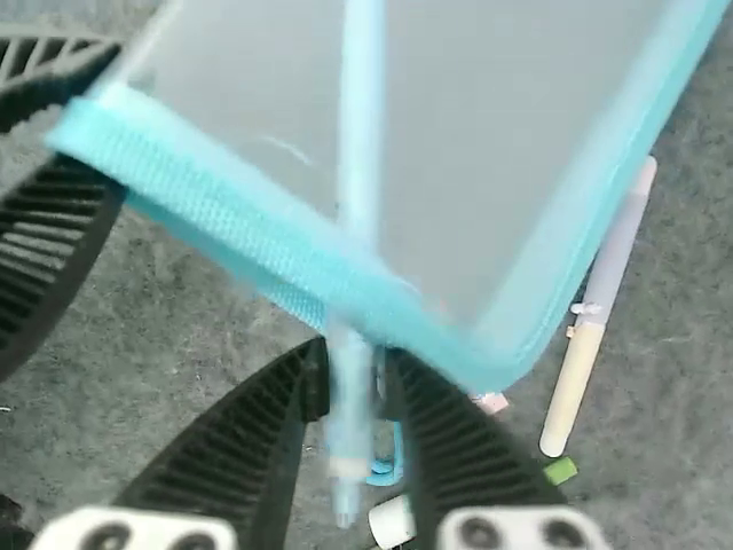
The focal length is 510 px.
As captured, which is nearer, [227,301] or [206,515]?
[206,515]

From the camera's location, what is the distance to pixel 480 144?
18.8 centimetres

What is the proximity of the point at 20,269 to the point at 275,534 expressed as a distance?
0.077 m

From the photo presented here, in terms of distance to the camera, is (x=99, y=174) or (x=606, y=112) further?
(x=606, y=112)

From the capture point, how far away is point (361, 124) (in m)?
0.149

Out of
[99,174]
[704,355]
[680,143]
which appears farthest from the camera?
[704,355]

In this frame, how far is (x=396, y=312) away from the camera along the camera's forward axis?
14.1 cm

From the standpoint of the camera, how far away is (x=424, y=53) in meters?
0.176

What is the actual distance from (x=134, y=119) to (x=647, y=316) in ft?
0.718

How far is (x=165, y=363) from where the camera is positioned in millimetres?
234

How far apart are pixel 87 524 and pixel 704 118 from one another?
0.241 metres

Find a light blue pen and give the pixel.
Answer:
(346, 453)

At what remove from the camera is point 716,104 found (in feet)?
0.680

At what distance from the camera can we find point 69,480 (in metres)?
0.253

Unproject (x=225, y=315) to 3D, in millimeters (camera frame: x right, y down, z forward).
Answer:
(-67, 18, 227)

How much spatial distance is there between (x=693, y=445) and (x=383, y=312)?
0.684 feet

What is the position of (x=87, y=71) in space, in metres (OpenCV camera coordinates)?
(-0.068, -0.048, 0.122)

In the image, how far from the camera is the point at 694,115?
20.8 cm
